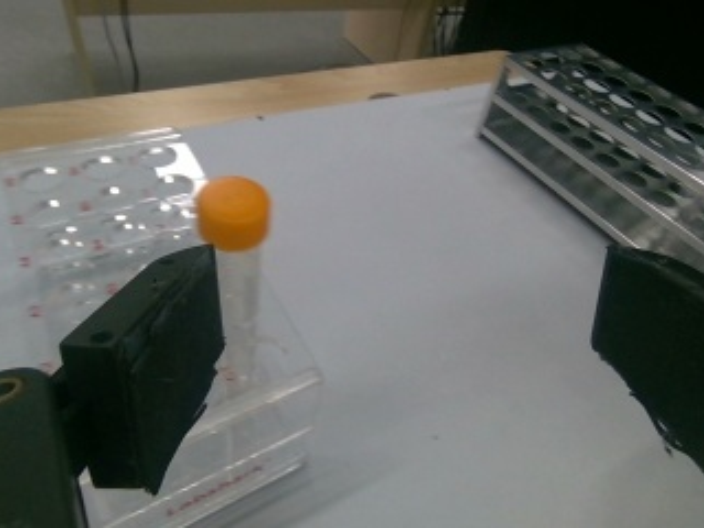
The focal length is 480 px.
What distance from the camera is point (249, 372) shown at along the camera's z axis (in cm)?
15.2

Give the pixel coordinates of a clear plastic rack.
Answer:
[100,207]

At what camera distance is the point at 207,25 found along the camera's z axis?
6.955 feet

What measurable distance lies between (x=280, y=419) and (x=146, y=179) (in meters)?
0.12

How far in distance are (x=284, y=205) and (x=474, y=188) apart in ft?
0.48

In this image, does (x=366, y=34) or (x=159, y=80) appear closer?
(x=159, y=80)

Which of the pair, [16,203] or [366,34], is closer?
[16,203]

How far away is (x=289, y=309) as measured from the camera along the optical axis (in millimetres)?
261

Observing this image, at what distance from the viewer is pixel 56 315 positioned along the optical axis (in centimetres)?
16.0

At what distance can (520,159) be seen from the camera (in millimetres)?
386

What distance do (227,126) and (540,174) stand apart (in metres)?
0.25

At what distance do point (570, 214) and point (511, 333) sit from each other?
5.45 inches

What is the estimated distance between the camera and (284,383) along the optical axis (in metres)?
0.15

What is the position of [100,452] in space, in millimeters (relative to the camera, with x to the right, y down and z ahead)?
(-35, 26, 66)

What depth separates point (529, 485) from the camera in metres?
0.21

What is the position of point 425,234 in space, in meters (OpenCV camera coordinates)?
(0.050, -0.020, 0.320)

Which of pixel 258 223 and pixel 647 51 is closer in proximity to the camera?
pixel 258 223

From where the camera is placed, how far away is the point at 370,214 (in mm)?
326
